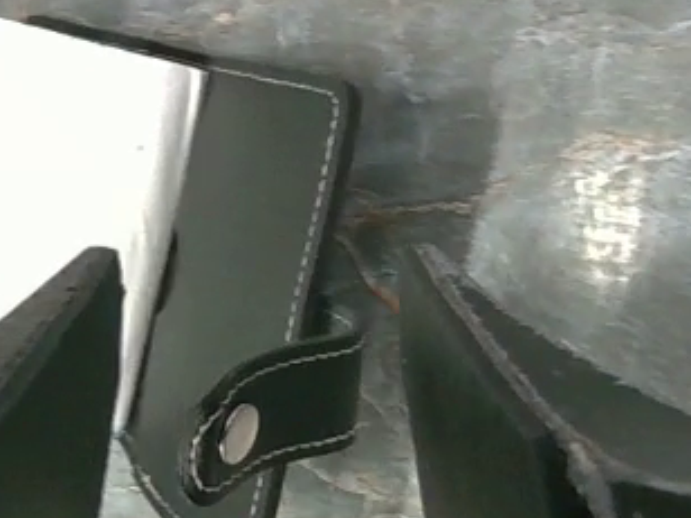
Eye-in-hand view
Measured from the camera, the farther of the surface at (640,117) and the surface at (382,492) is the surface at (382,492).
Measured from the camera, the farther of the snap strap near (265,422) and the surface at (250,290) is the surface at (250,290).
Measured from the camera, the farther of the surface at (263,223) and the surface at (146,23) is the surface at (146,23).
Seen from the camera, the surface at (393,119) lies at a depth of twenty-one centimetres.
